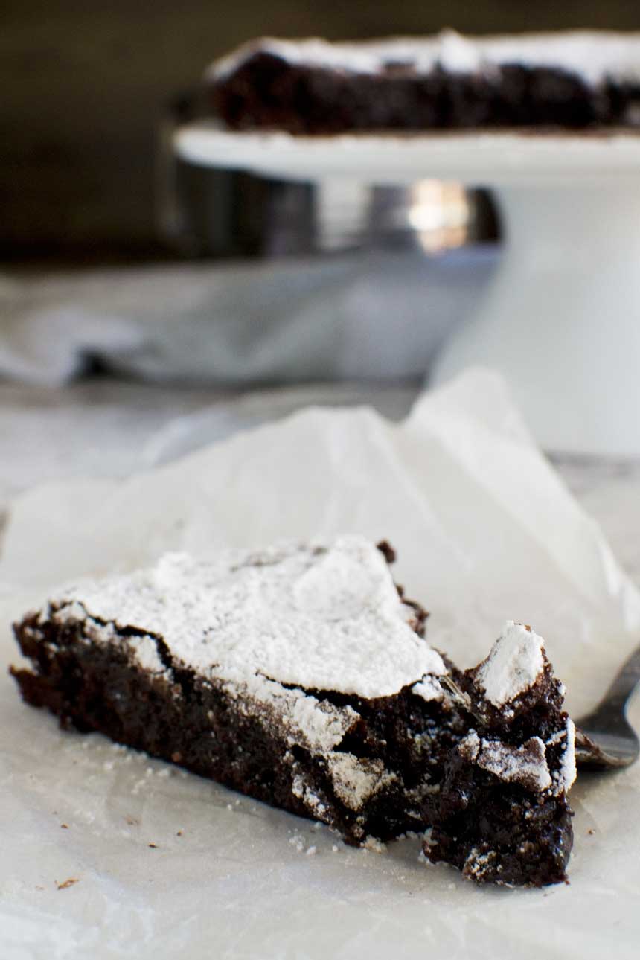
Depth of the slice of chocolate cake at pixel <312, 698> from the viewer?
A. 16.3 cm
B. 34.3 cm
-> B. 34.3 cm
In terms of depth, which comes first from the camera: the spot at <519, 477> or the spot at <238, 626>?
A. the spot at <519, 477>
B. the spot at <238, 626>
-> B. the spot at <238, 626>
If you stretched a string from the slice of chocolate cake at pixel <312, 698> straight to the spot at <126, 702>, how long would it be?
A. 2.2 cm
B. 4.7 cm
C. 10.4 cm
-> B. 4.7 cm
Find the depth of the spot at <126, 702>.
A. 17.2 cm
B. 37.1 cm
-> B. 37.1 cm
